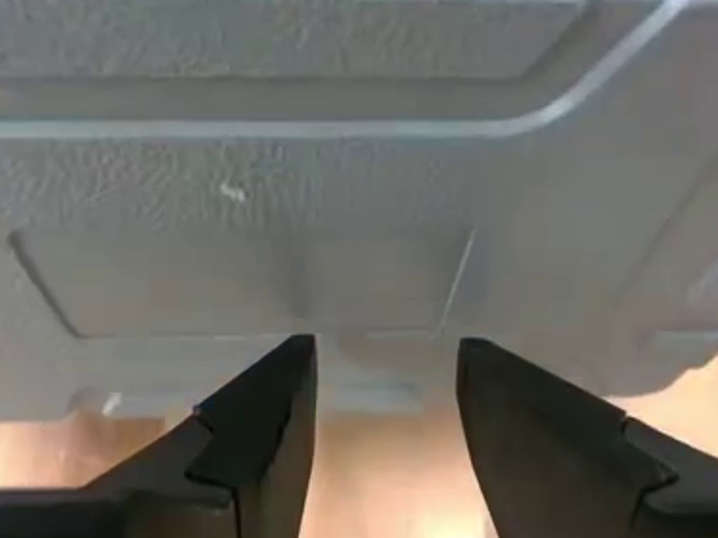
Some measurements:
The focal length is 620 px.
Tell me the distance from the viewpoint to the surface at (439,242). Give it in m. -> That's 0.090 m.
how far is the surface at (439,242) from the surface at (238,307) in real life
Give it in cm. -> They're about 3.5 cm apart.
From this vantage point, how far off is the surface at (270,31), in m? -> It's about 0.059 m away.
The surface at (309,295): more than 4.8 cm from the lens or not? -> Yes.
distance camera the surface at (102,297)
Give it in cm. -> 9.3 cm or so.
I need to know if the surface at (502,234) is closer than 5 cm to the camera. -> No.
